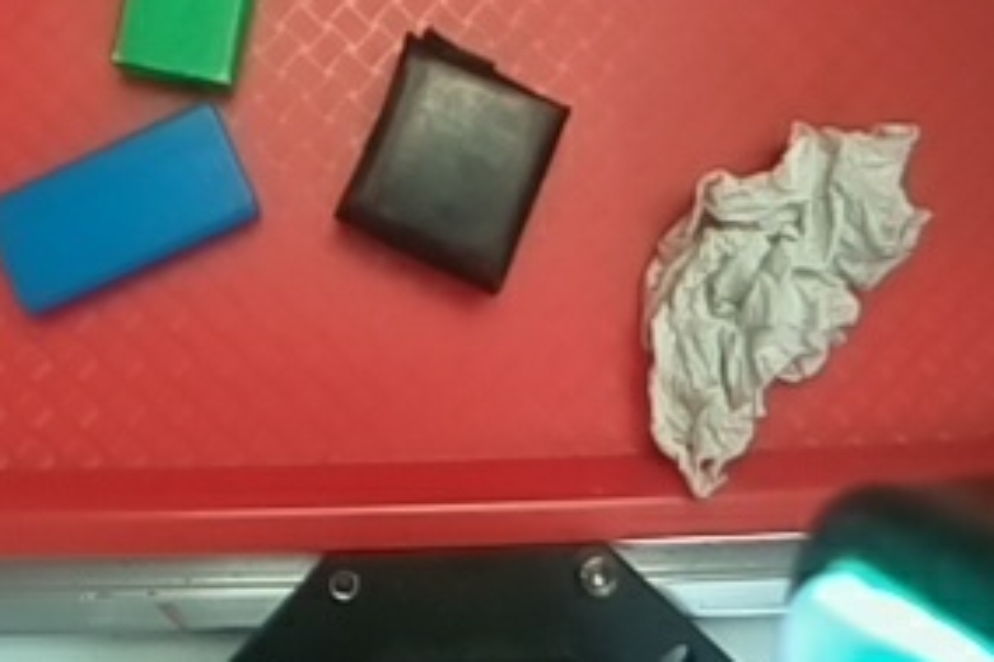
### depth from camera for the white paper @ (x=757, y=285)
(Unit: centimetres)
approximately 27.1 centimetres

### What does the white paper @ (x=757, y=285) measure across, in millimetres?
approximately 47 millimetres

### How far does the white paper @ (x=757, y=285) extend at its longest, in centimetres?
approximately 9.0 centimetres

